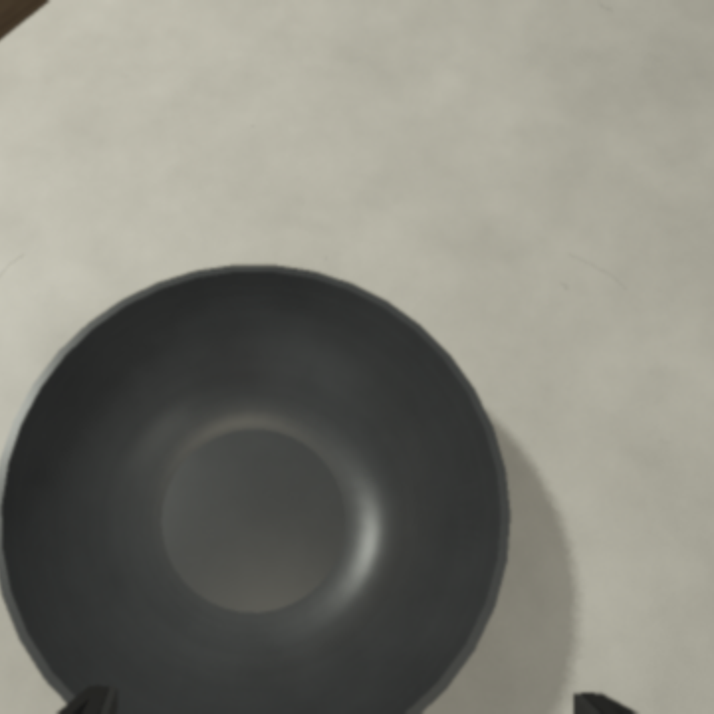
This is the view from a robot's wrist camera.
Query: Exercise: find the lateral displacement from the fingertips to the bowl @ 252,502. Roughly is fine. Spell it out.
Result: Fourteen millimetres to the left.
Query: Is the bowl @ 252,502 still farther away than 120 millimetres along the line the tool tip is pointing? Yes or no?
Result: Yes.
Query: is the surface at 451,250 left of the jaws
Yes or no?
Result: No.
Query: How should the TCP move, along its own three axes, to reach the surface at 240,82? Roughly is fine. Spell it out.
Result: Nineteen millimetres to the left / one hundred ninety-seven millimetres up / two hundred forty-six millimetres forward.
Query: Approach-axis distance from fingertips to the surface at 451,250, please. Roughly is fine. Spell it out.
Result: Two hundred two millimetres.
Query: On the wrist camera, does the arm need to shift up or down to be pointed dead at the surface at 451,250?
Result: Up.
